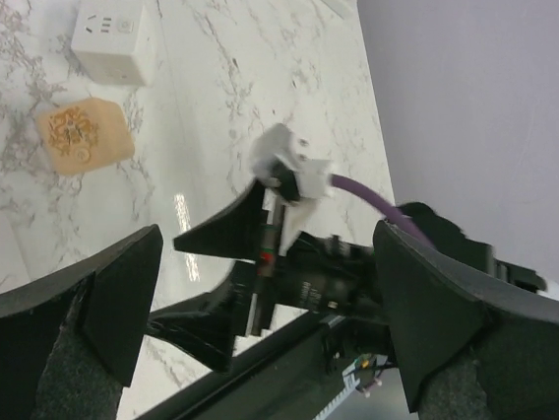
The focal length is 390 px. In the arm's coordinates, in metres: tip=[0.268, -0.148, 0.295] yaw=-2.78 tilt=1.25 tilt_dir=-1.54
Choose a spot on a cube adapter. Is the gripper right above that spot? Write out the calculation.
Cube adapter: pixel (112, 40)
Where the gripper would land: (49, 258)
Error right in the image ≈ 0.008 m
Error up in the image ≈ 0.191 m
Image right, in the arm's axes = (cos(yaw), sin(yaw)) = (cos(-2.78), sin(-2.78)) = (-0.935, -0.354)
Image up, in the arm's axes = (-sin(yaw), cos(yaw)) = (0.354, -0.935)
Move = error right × image right + error up × image up = 0.008 × (-0.935, -0.354) + 0.191 × (0.354, -0.935) = (0.060, -0.181) m
Target = tip + move = (0.268, -0.148) + (0.060, -0.181) = (0.328, -0.329) m
Distance to move = √(0.060² + (-0.181)²) = 0.191 m
Lined up (within 0.02 m)? 0.191 ≥ 0.02, so no
